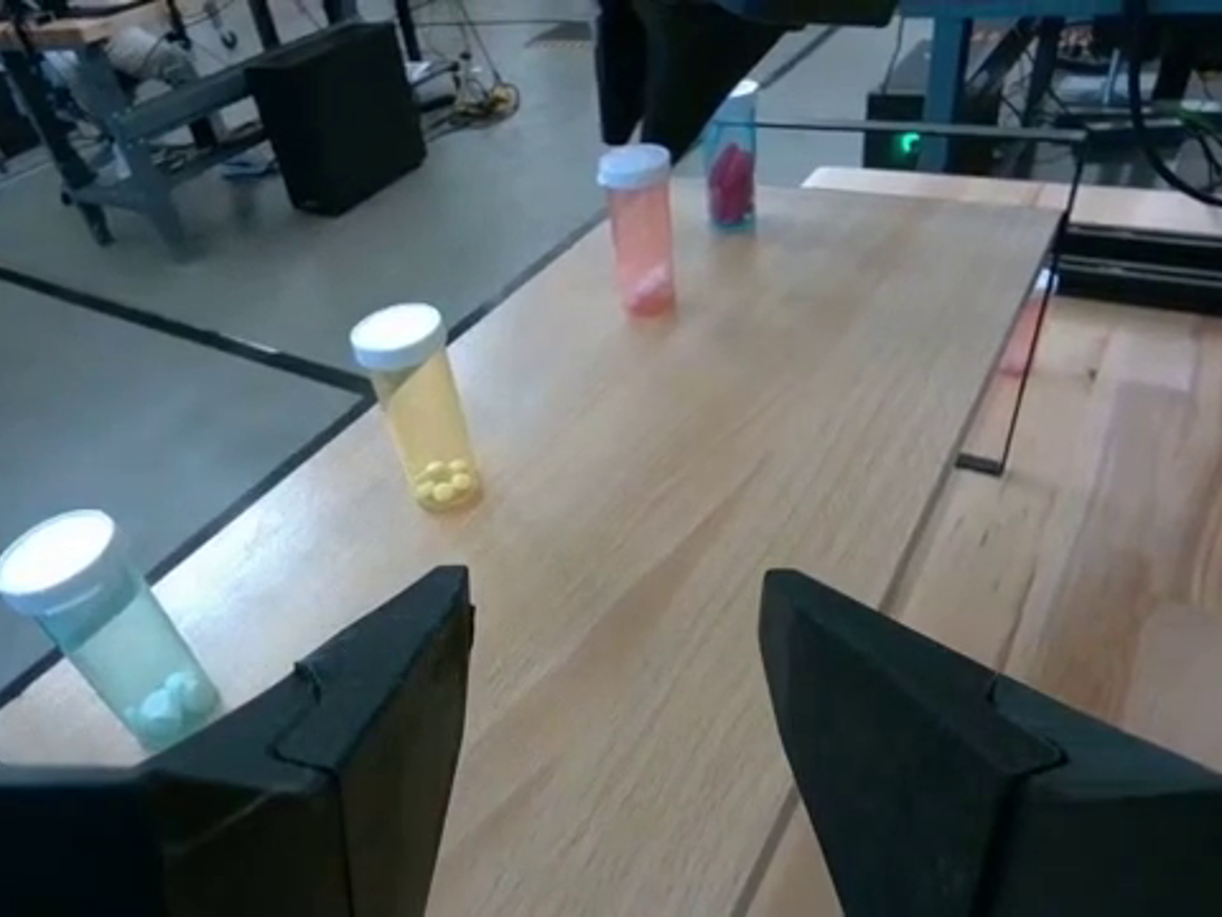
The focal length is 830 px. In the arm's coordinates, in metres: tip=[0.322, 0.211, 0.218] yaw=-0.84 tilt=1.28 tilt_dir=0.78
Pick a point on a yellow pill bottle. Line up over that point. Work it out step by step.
Yellow pill bottle: pixel (400, 340)
Where the gripper would land: (682, 912)
Error right in the picture ≈ -0.058 m
Error up in the picture ≈ 0.127 m
Picture right, in the arm's axes = (cos(yaw), sin(yaw)) = (cos(-0.84), sin(-0.84)) = (0.667, -0.745)
Picture up, in the arm's axes = (-sin(yaw), cos(yaw)) = (0.745, 0.667)
Move = error right × picture right + error up × picture up = -0.058 × (0.667, -0.745) + 0.127 × (0.745, 0.667) = (0.056, 0.128) m
New position = tip + move = (0.322, 0.211) + (0.056, 0.128) = (0.378, 0.339) m
Distance to move = √(0.056² + 0.128²) = 0.140 m
Lined up before the move (within 0.02 m)? 0.140 ≥ 0.02, so no
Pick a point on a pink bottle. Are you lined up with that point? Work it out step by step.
Pink bottle: pixel (637, 164)
Where the gripper would land: (682, 912)
Error right in the picture ≈ 0.017 m (as if seen from straight overhead; perspective puts the point's pixel left of the landing spot)
Error up in the picture ≈ 0.237 m
Picture right, in the arm's axes = (cos(yaw), sin(yaw)) = (cos(-0.84), sin(-0.84)) = (0.667, -0.745)
Picture up, in the arm's axes = (-sin(yaw), cos(yaw)) = (0.745, 0.667)
Move = error right × picture right + error up × picture up = 0.017 × (0.667, -0.745) + 0.237 × (0.745, 0.667) = (0.188, 0.145) m
New position = tip + move = (0.322, 0.211) + (0.188, 0.145) = (0.510, 0.356) m
Distance to move = √(0.188² + 0.145²) = 0.237 m
Lined up (within 0.02 m)? 0.237 ≥ 0.02, so no
